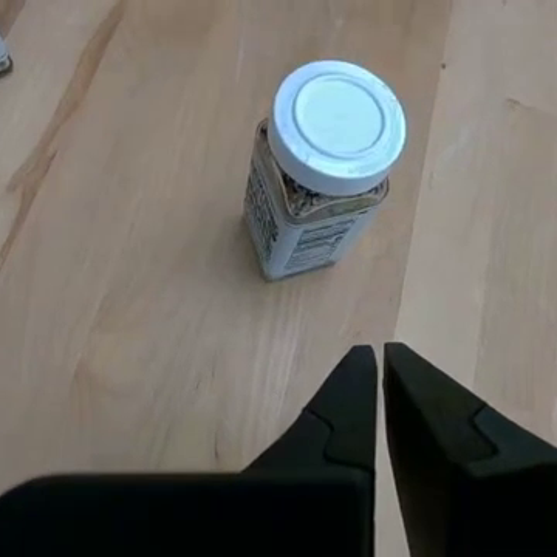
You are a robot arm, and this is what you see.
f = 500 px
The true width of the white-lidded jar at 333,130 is 5.1 cm.
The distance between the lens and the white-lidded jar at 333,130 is 15.9 cm.
